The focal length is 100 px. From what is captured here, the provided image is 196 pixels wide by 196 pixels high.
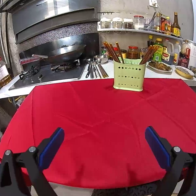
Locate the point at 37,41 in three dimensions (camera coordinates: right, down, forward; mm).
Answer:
(-634, -582, 782)

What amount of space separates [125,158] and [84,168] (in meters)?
0.109

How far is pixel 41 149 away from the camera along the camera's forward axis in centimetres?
6.6

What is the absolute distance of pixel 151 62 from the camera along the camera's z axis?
68.5 cm

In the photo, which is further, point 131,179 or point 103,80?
point 103,80

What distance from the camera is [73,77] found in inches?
23.67

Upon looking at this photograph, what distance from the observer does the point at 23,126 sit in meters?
0.319

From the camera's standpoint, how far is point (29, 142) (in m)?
0.265

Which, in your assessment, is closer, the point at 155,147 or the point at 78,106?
the point at 155,147

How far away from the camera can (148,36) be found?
72.5cm

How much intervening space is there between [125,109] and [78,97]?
20.9cm

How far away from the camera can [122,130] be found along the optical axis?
290 mm

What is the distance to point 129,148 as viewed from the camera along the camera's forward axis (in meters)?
0.238

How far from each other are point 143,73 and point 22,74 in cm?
96.3

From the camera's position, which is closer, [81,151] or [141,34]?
[81,151]

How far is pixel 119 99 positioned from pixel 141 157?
0.251 meters

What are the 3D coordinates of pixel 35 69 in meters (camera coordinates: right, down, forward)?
(-0.617, -0.278, 0.817)
